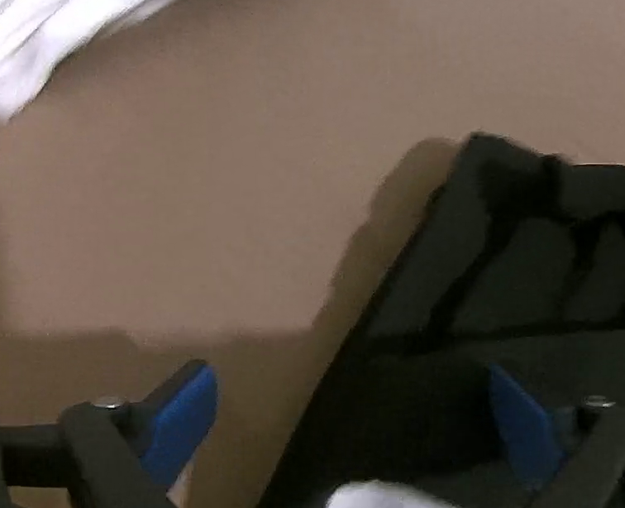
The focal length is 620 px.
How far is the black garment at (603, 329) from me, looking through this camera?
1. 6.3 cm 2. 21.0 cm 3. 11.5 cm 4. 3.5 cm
2.
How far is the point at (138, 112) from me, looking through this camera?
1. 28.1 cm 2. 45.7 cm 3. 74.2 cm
1.
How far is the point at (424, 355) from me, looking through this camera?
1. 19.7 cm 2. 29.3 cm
1.
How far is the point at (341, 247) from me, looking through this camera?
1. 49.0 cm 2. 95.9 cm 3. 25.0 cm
3.
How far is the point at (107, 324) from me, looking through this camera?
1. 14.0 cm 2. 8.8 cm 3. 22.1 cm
3.
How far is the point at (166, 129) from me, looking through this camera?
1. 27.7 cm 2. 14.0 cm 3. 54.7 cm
1.
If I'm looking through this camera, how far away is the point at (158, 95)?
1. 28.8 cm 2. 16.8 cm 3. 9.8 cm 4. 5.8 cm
1.
